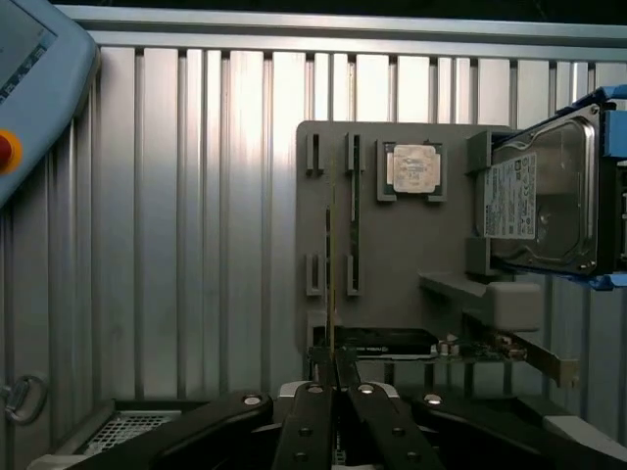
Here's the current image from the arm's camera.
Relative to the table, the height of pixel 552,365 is 0.116 m.
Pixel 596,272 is 0.153 m above the table.
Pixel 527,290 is 0.144 m above the table.
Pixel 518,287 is 0.144 m above the table.
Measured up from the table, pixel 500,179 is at 0.060 m.
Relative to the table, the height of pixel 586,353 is 0.000 m.
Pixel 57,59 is 0.033 m above the table.
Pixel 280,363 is 0.000 m above the table.
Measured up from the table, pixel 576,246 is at 0.144 m.
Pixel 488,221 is 0.039 m above the table.
